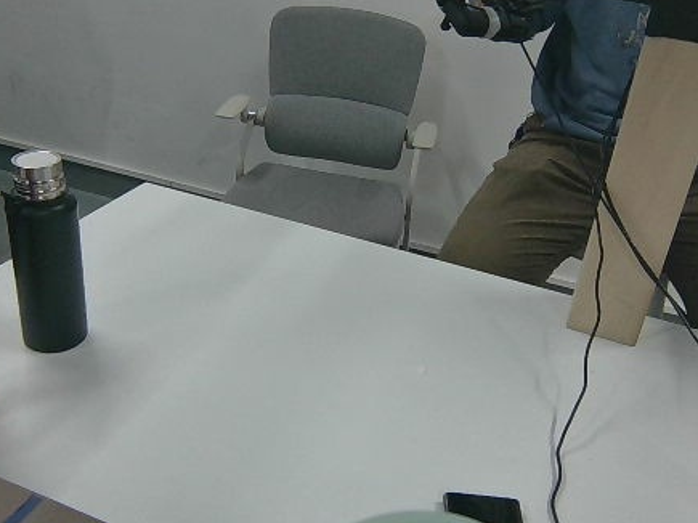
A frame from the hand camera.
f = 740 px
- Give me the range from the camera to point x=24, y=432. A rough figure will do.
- 75 cm
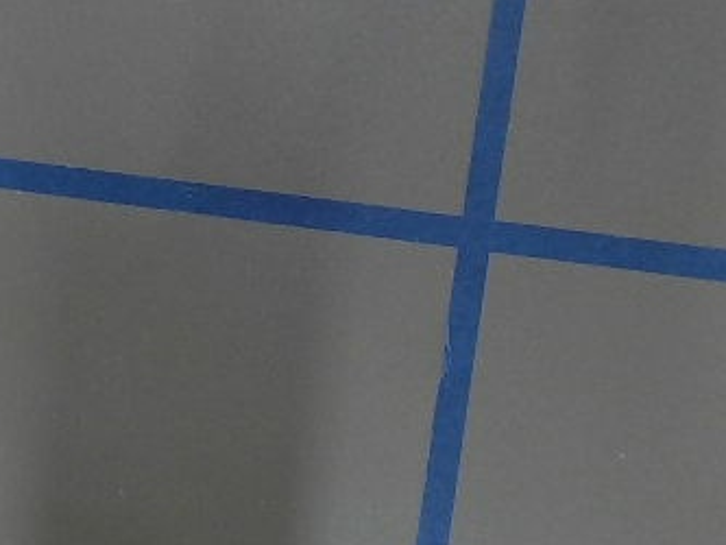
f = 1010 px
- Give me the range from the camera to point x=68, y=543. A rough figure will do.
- 32 cm
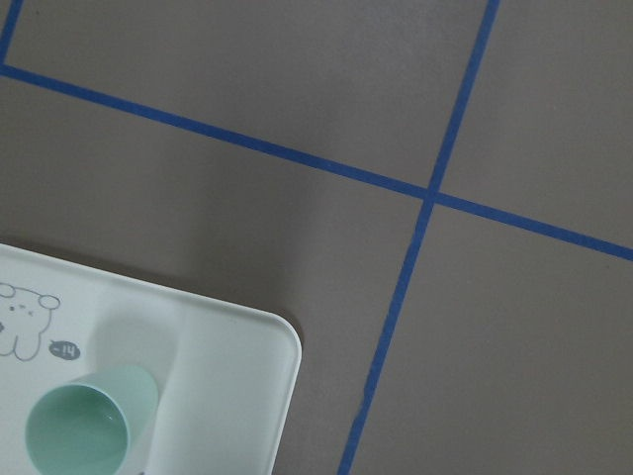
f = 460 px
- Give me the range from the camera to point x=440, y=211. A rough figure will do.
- 40 cm
